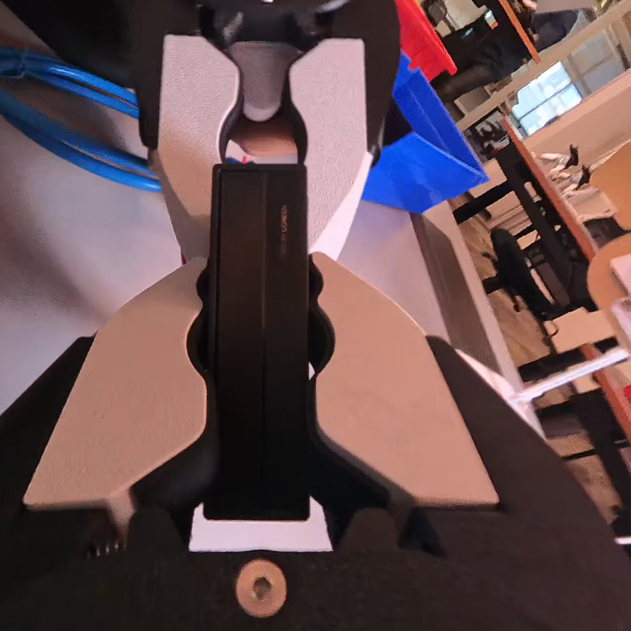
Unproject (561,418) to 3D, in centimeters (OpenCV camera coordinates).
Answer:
(99.8, 41.9, 196.6)

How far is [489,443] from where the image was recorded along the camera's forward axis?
77mm

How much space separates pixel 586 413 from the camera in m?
1.632

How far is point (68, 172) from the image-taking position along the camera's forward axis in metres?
0.205

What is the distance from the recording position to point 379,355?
92 millimetres

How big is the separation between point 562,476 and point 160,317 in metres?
0.081

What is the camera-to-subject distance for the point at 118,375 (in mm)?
80

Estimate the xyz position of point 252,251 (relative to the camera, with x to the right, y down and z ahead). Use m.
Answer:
(-0.016, -0.016, 0.100)

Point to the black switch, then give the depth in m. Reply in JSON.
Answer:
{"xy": [262, 331], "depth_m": 0.098}

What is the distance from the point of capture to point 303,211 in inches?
4.07

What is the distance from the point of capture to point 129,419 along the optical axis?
7.2 centimetres

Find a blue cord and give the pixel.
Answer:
(23, 117)

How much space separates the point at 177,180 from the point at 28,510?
108 millimetres

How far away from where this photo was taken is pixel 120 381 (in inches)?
3.12
